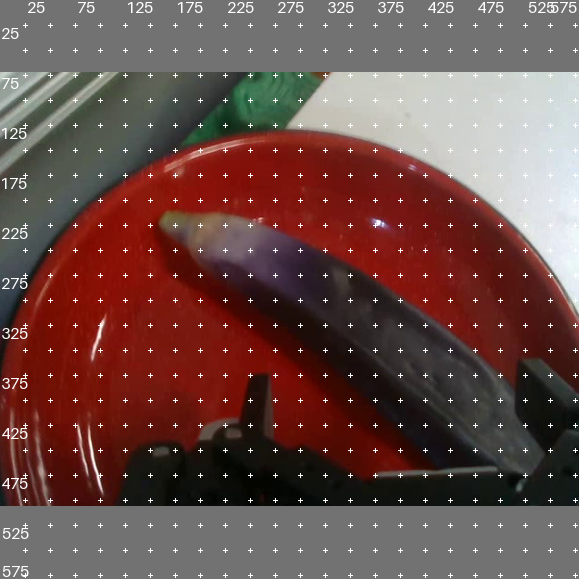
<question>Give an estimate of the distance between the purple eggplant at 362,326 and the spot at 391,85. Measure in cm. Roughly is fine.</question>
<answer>Estimated: 18 cm.</answer>
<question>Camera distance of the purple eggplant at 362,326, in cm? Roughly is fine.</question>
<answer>I'd estimate 23 cm.</answer>
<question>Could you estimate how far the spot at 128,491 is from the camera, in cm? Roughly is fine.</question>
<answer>The camera is 11 cm from the spot at 128,491.</answer>
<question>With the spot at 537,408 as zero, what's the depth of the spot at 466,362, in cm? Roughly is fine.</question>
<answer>Around 7 cm deeper.</answer>
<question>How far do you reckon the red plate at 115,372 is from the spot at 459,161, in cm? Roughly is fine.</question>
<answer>About 22 cm apart.</answer>
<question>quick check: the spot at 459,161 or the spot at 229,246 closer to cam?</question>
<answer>That would be the spot at 229,246.</answer>
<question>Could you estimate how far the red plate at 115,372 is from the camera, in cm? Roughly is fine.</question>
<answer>I'd estimate 23 cm.</answer>
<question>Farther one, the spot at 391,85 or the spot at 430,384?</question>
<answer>the spot at 391,85</answer>
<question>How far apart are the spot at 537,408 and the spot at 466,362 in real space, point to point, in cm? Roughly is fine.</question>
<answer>Just about 7 cm.</answer>
